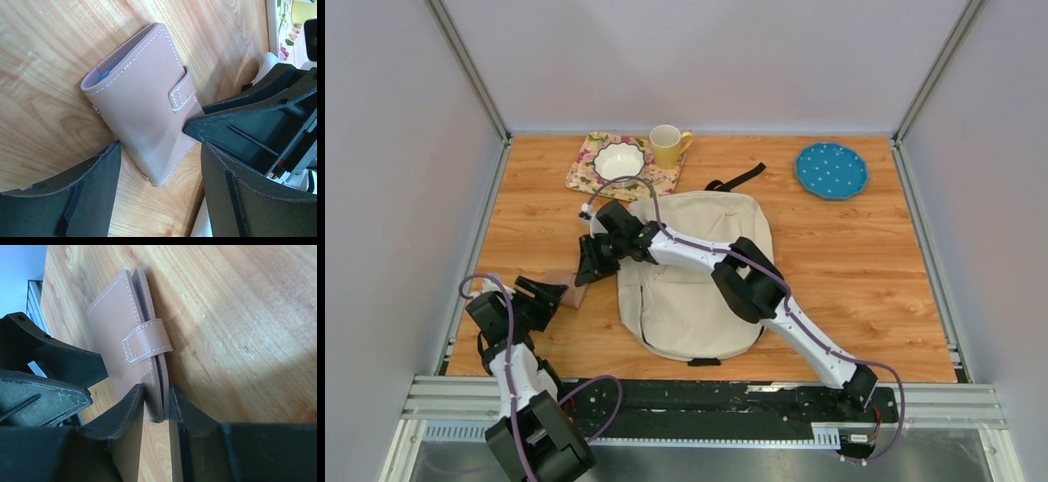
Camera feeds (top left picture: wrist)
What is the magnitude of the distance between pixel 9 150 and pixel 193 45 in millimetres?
166

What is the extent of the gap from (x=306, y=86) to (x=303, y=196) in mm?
134

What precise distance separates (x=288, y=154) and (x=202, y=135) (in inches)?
2.94

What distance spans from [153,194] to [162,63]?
118mm

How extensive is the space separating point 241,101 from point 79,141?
14.3cm

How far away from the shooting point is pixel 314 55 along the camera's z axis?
20.4 cm

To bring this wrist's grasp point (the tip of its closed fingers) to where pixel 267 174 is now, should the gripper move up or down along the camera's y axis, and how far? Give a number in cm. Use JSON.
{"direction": "down", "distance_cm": 2.8}

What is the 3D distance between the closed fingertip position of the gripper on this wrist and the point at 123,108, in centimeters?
3.8

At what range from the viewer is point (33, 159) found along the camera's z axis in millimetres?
113

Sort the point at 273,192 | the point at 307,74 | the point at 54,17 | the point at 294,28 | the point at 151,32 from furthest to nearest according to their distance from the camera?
the point at 294,28 > the point at 307,74 > the point at 151,32 > the point at 54,17 > the point at 273,192

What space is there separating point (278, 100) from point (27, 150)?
0.175 metres

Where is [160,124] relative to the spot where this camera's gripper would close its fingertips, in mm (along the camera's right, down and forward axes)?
(0, -14, 7)

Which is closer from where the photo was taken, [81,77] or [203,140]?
[81,77]

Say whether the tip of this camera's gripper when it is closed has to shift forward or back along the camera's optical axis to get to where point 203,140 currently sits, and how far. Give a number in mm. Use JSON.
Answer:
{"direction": "forward", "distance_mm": 31}

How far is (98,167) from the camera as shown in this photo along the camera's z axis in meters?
0.097

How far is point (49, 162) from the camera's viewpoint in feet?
0.392

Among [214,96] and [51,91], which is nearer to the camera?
[51,91]

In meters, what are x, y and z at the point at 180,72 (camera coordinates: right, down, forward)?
(0.016, -0.034, 0.159)

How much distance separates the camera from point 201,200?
0.271 metres

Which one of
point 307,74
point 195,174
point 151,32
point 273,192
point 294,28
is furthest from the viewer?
point 294,28

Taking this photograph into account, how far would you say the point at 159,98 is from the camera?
15.0 cm

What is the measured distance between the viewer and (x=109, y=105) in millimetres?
125

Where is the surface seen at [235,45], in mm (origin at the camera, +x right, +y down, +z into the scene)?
(97, -92, 268)

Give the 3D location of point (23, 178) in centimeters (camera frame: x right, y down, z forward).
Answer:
(-7.0, 3.1, 11.1)

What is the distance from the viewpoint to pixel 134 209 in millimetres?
180

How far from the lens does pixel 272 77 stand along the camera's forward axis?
200 mm

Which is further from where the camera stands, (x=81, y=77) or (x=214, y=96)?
(x=214, y=96)
